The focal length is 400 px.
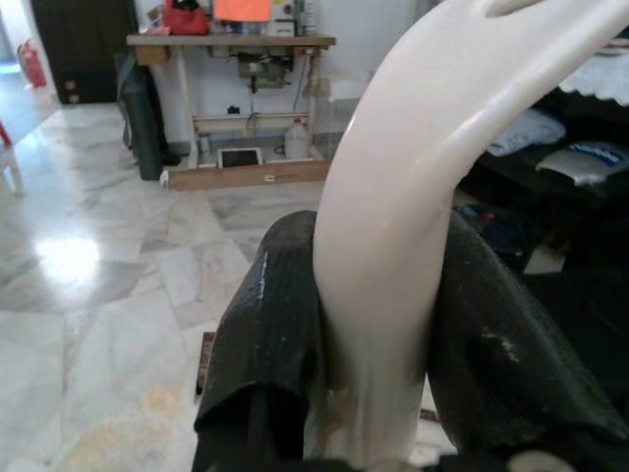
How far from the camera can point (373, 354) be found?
66mm

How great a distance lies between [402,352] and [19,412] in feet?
3.901

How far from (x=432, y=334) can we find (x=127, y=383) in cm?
111.9

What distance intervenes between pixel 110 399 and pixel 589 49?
3.716 feet

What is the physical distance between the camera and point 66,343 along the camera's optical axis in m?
1.110

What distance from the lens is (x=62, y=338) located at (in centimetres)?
112.8

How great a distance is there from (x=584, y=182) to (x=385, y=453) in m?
1.156

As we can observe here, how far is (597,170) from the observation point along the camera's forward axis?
1011mm

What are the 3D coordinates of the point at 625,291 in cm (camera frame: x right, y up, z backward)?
(76.7, -15.4, -97.9)

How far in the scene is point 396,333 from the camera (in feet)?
0.208

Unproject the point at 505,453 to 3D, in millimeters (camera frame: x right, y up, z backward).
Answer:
(36, -43, -75)

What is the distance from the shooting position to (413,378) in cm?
7.3

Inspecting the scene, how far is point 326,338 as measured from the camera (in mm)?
68

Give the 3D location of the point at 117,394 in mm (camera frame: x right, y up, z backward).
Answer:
(-483, -407, -974)

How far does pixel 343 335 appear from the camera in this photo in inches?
2.56

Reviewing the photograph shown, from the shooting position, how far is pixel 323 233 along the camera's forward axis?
6.2 centimetres

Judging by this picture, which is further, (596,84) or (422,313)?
(596,84)

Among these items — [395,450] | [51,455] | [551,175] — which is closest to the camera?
[395,450]

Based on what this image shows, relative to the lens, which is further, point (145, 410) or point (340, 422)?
point (145, 410)

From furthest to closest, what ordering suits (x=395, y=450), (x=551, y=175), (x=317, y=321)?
1. (x=551, y=175)
2. (x=395, y=450)
3. (x=317, y=321)

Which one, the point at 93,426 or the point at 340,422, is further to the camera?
the point at 93,426

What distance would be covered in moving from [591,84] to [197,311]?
1.287 metres
